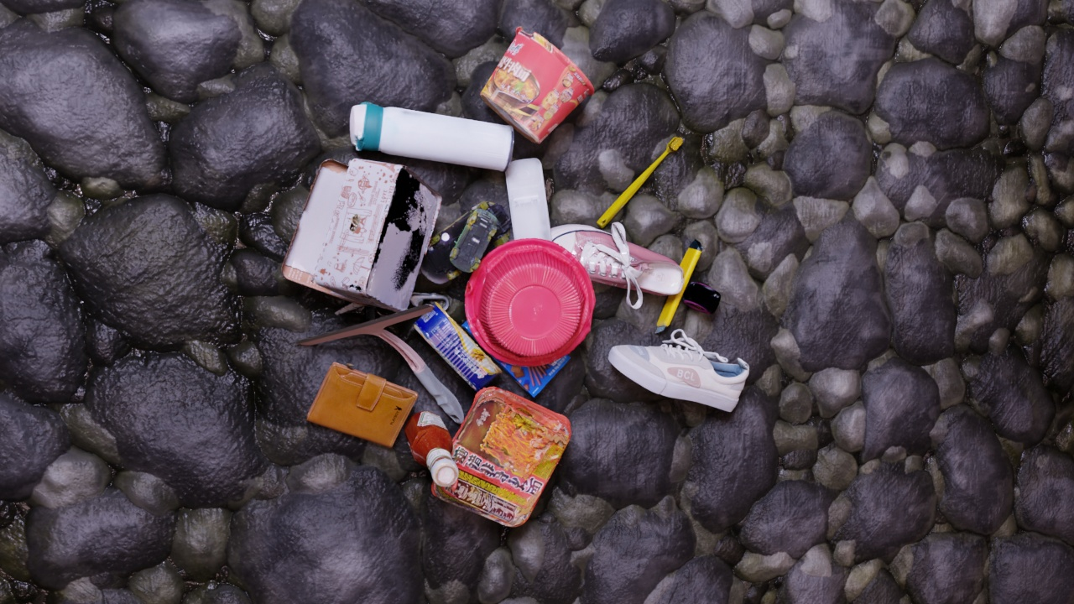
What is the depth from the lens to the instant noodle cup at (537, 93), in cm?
108.3
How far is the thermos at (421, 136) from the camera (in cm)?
108.1
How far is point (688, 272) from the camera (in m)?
1.224
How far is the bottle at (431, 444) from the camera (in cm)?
106.5
